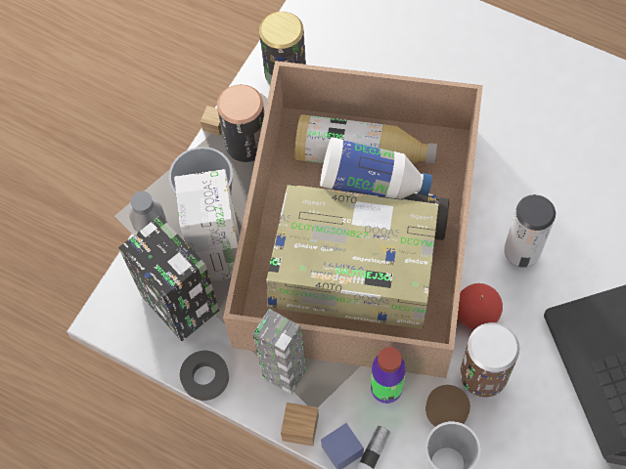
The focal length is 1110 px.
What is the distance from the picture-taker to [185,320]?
59.48 inches

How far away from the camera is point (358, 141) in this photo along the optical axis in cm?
160.6

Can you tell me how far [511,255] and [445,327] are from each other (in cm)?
14.0

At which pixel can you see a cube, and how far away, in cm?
(342,447), 144.9 cm

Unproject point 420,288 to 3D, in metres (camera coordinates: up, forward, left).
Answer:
(-0.070, 1.427, -0.138)

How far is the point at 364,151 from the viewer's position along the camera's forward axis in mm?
1514

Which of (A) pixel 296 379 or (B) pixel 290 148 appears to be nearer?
(A) pixel 296 379

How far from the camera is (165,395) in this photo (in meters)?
2.158

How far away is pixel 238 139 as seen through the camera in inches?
63.24

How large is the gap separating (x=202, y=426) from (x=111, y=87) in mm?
802

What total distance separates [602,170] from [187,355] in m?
0.668

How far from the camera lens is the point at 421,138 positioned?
1.680 m

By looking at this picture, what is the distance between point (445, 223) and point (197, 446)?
0.807m

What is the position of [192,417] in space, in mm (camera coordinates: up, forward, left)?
(-353, 2137, 233)

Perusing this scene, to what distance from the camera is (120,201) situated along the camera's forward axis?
233.7cm

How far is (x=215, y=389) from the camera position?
59.40 inches

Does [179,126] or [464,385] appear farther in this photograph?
[179,126]

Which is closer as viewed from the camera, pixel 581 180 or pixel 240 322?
pixel 240 322
